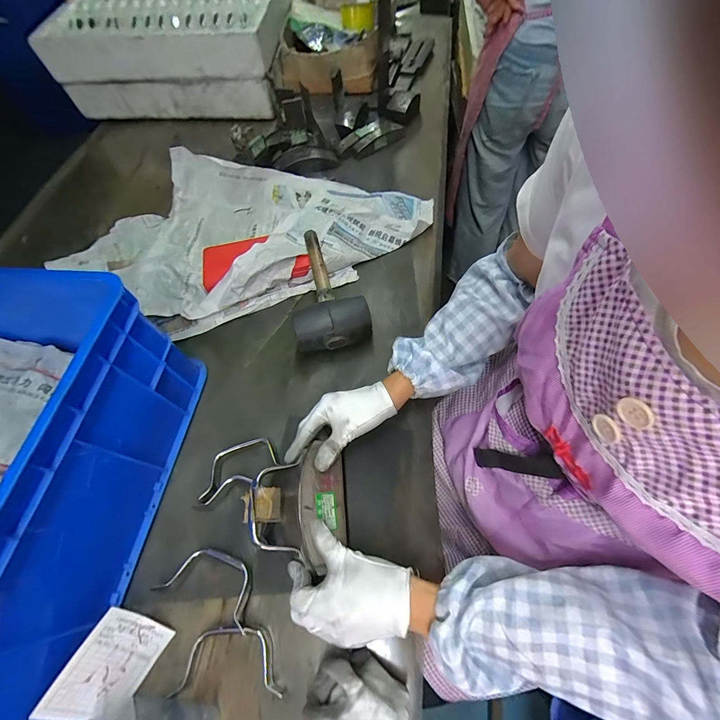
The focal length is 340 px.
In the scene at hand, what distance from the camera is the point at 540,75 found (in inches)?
30.72

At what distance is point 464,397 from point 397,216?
0.387 metres

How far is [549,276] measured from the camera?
283mm

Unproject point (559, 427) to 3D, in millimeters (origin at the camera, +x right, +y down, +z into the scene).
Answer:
(163, 55, 276)

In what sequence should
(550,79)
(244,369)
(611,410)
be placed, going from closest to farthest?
(611,410) → (244,369) → (550,79)

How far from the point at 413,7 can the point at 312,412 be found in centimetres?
170.6

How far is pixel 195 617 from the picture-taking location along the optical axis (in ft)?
1.297

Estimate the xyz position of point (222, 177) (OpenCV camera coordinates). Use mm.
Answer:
(-279, -370, 687)

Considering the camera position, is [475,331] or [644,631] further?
[475,331]

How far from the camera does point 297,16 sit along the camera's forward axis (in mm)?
1019

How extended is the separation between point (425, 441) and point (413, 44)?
4.007 feet

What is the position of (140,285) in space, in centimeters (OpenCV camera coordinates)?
(-41.4, -14.1, 63.9)

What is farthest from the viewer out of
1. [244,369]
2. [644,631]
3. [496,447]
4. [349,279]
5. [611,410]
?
[349,279]

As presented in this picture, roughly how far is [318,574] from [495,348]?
334 millimetres

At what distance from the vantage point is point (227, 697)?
0.361m

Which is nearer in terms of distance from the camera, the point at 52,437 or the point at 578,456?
the point at 578,456

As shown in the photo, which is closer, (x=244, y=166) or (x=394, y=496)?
(x=394, y=496)

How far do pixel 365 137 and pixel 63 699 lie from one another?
3.311 feet

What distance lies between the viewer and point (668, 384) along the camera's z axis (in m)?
0.180

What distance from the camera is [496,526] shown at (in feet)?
1.349

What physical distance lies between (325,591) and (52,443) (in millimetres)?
283

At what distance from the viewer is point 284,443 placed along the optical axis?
0.469 metres

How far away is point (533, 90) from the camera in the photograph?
811 mm
